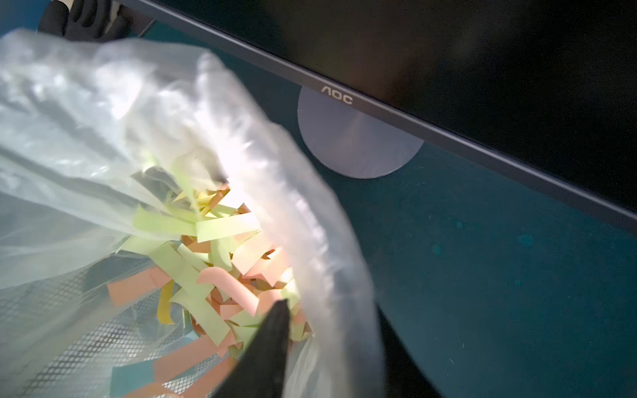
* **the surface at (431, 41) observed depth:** 10.7 centimetres
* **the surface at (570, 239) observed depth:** 29.8 centimetres
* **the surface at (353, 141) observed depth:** 33.0 centimetres
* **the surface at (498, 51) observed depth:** 9.8 centimetres
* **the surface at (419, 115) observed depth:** 14.1 centimetres
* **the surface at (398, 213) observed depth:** 32.4 centimetres
